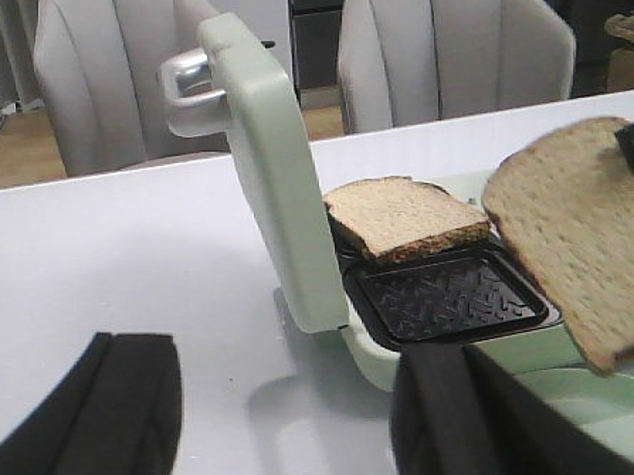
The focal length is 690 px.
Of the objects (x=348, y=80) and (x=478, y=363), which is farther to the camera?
(x=348, y=80)

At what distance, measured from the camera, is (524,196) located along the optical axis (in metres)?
0.403

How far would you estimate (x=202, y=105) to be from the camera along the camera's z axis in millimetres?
397

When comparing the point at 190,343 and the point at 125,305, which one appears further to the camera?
the point at 125,305

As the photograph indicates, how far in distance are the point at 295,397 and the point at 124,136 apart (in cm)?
134.1

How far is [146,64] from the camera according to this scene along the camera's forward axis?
5.541ft

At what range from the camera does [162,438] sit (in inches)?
3.98

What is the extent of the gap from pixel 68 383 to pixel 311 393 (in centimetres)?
41.4

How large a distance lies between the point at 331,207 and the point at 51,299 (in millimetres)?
272

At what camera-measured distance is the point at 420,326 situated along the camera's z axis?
0.476 meters

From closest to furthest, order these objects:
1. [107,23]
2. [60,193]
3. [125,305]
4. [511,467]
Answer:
[511,467]
[125,305]
[60,193]
[107,23]

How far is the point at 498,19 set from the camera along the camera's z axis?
142.1cm

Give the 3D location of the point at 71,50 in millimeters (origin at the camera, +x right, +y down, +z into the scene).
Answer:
(-562, -429, 1568)

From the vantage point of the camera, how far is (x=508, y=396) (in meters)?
0.091

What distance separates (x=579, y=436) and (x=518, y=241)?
32.2cm

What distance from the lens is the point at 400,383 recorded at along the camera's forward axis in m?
0.110

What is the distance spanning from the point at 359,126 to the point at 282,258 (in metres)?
0.994

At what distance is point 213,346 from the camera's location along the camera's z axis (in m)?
0.559

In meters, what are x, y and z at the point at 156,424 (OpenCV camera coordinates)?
(-0.022, 0.026, 0.097)

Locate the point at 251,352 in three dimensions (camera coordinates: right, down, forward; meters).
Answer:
(-0.052, 0.091, 0.550)

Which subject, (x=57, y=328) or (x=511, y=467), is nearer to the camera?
(x=511, y=467)

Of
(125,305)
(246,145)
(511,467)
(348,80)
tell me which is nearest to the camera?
(511,467)

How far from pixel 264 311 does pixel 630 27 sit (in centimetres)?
159.8
